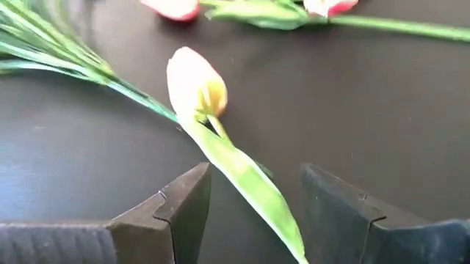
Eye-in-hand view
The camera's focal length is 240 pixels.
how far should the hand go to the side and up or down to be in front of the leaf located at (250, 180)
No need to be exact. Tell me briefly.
The move is 0 cm left and 1 cm down.
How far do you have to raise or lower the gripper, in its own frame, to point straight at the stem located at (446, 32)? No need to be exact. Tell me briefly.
Move 7 cm up.
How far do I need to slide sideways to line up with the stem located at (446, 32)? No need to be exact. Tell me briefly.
16 cm right or so.
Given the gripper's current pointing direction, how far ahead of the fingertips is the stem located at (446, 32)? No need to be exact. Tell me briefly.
Around 12 cm forward.
